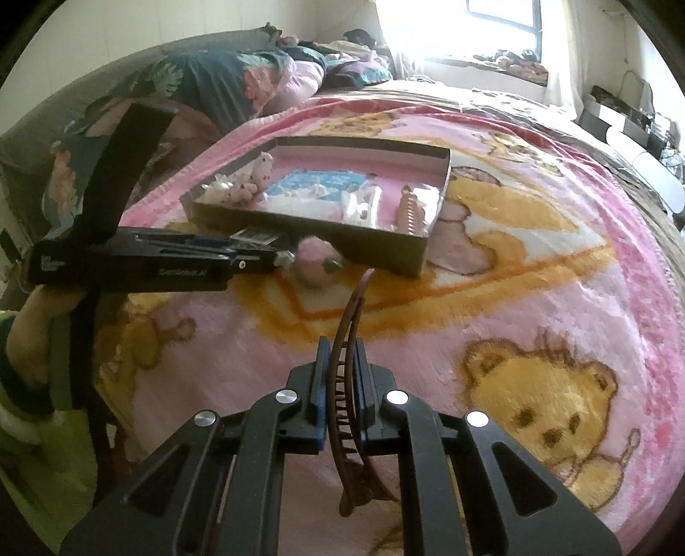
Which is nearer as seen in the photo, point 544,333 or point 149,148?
point 149,148

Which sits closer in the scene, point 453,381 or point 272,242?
point 453,381

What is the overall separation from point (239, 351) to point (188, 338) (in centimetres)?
5.0

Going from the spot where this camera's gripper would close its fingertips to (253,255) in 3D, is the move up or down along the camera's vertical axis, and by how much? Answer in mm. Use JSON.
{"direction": "up", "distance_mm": 55}

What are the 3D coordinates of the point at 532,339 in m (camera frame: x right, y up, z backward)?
(0.142, -0.043, -0.152)

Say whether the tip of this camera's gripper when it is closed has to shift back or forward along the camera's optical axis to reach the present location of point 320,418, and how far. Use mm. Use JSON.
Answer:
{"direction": "back", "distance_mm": 58}

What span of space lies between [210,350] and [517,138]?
28.27 inches

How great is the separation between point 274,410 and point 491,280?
202mm

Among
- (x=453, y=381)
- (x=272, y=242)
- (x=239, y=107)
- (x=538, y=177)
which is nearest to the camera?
(x=453, y=381)

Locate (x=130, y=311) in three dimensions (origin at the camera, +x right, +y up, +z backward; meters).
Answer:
(-0.214, -0.031, -0.204)

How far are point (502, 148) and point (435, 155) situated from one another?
0.765ft

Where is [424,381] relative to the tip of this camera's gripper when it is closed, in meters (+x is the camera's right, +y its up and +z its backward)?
(0.050, -0.024, -0.016)

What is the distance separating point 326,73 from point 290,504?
151.2cm

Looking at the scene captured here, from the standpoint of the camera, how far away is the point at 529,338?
0.504 feet

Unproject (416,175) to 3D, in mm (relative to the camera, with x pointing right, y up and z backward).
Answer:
(103, 143, -325)

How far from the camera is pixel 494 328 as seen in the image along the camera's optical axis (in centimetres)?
16.6

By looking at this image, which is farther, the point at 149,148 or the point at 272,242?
the point at 272,242

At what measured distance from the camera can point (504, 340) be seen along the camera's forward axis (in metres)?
0.157

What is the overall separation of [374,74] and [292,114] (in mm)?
934

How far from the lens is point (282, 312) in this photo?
189 millimetres

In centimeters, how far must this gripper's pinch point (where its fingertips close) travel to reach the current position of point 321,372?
3.9

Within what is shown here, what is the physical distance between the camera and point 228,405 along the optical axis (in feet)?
0.471

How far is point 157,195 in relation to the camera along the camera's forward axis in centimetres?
41.6

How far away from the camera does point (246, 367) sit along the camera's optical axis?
0.159 metres

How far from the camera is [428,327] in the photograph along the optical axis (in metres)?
0.174

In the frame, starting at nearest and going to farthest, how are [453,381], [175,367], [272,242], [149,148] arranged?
1. [149,148]
2. [453,381]
3. [175,367]
4. [272,242]

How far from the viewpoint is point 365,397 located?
78mm
